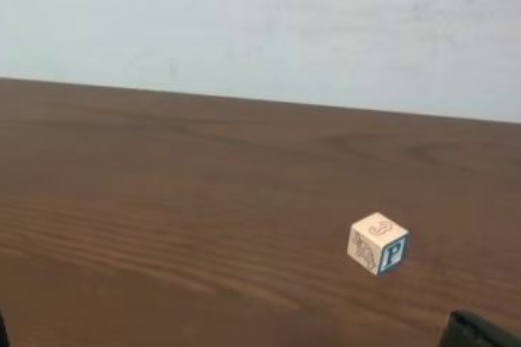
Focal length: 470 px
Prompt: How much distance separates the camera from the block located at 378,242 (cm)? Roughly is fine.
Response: 34

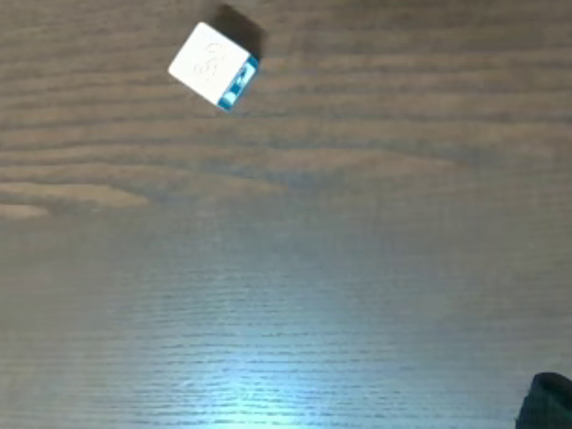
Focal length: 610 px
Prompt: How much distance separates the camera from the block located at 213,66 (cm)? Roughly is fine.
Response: 30

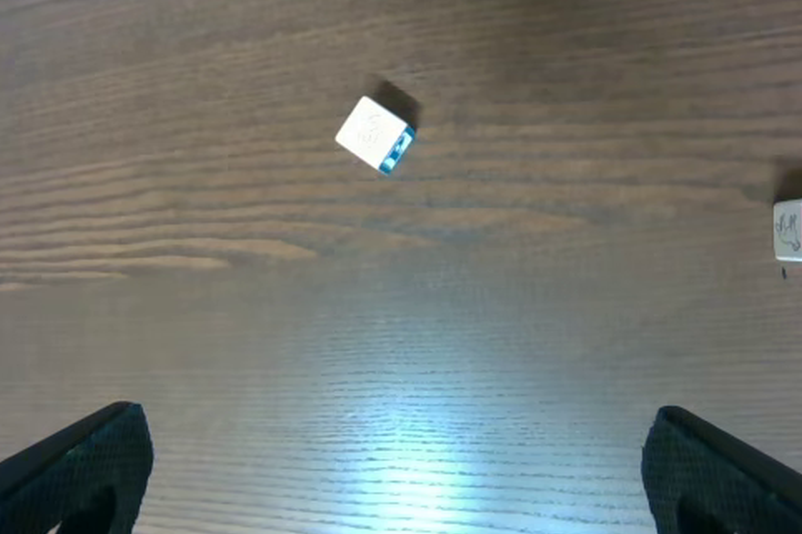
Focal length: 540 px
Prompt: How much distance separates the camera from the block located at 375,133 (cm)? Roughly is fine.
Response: 30

